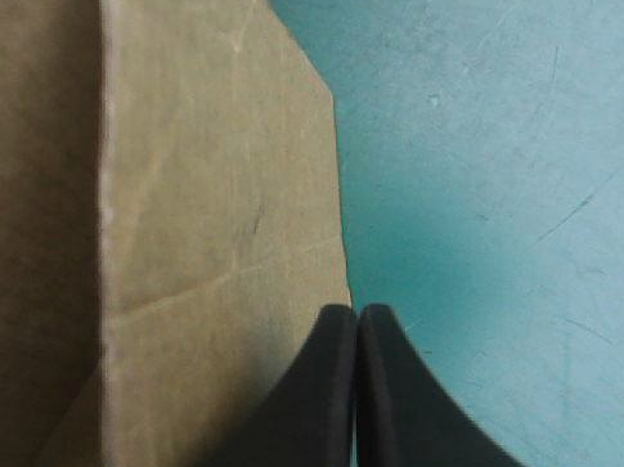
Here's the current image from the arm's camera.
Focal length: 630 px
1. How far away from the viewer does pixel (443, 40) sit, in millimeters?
232 mm.
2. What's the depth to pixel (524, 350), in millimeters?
235 mm.
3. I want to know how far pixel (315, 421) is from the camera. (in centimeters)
8.1 cm.
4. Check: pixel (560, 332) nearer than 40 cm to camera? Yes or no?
Yes.
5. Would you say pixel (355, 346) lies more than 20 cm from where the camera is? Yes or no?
No.
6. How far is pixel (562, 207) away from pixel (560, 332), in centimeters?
4.6 cm.
